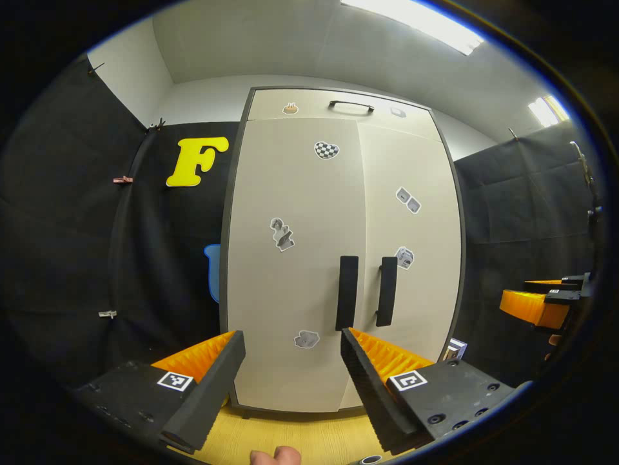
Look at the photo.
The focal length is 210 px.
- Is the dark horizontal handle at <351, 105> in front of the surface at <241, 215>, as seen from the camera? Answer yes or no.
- no
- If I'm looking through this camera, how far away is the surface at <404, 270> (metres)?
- About 0.370 m.
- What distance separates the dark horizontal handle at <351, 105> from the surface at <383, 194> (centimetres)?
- The distance is about 29.3 cm.
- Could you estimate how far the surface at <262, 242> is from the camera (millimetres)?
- I'd estimate 369 mm.
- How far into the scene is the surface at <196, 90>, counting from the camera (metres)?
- About 0.971 m.
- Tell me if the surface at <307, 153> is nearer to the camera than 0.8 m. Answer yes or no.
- yes
